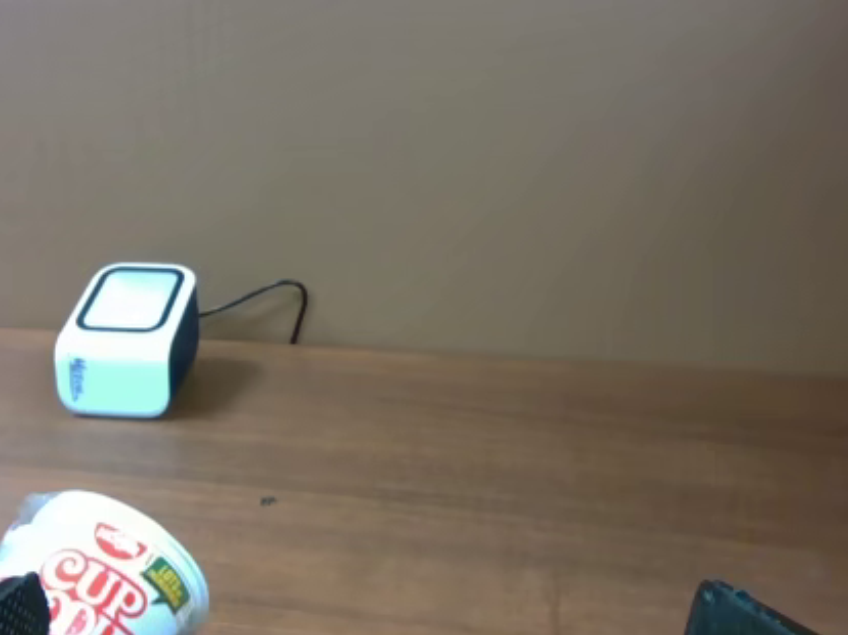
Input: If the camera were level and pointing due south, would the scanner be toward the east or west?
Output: east
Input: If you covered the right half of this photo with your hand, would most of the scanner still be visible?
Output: yes
